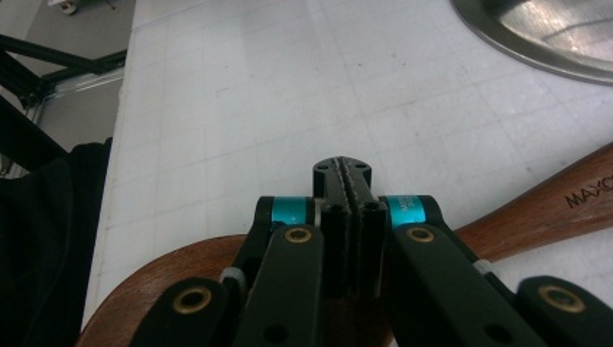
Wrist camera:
The z-distance from the camera to the spoon @ (550, 210) is 0.080 m.
The z-distance from the camera to pixel (291, 136) is 0.136 m.
The z-distance from the camera to pixel (448, 221) is 0.105 m.
The z-distance from the camera to pixel (454, 169) is 0.114 m.
